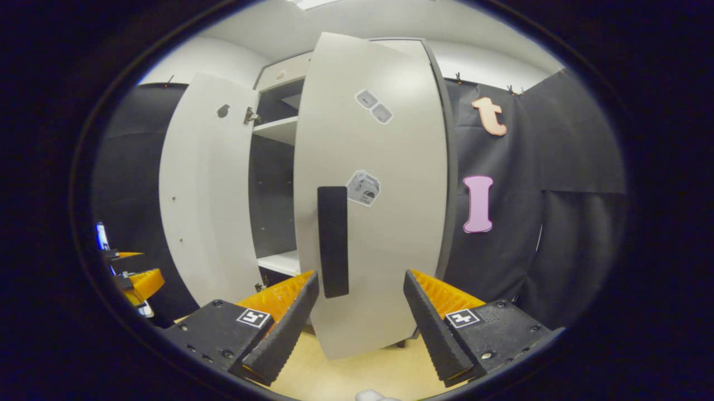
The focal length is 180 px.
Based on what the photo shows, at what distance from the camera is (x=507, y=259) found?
0.705m

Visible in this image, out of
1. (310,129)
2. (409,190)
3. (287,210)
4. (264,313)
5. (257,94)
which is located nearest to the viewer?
(264,313)

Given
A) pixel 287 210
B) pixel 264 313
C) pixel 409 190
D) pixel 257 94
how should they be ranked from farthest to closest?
pixel 287 210 → pixel 257 94 → pixel 409 190 → pixel 264 313

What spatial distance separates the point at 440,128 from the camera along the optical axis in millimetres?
277

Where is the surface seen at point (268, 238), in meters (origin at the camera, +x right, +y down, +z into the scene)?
(-0.298, 0.125, 0.522)

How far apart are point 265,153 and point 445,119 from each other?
50.8 cm

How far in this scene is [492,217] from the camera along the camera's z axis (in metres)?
0.737

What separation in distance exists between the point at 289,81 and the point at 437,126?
43.0 centimetres

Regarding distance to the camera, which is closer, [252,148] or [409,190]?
[409,190]

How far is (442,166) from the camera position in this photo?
287 mm

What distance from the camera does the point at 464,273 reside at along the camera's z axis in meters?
0.805

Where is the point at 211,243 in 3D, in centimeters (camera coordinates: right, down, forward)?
(-34.6, 10.2, 29.9)

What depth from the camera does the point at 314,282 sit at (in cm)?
14.0

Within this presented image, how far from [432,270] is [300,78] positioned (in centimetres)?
63.3

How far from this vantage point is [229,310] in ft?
0.199

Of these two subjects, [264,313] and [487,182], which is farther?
[487,182]

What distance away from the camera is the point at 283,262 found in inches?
19.07

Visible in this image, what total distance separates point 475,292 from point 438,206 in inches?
37.25

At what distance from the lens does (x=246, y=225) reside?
419 mm

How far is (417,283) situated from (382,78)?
36.9 centimetres

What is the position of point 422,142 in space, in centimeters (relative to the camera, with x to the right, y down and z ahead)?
(11.0, -12.4, 28.2)

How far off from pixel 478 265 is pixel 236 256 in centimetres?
108.6

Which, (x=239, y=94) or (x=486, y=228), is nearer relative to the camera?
(x=239, y=94)
